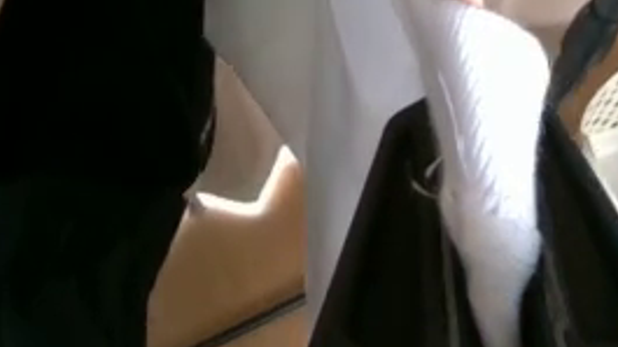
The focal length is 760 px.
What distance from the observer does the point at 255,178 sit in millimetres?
1261

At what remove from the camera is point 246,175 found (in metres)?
1.242

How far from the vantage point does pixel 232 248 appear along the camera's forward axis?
1.282m

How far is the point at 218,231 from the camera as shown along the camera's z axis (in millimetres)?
1296

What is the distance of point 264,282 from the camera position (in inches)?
49.36

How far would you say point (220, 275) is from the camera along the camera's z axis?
1265 millimetres

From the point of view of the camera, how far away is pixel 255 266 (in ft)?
4.155

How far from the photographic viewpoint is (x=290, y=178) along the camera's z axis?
132.0cm

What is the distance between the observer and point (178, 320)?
1.238 meters
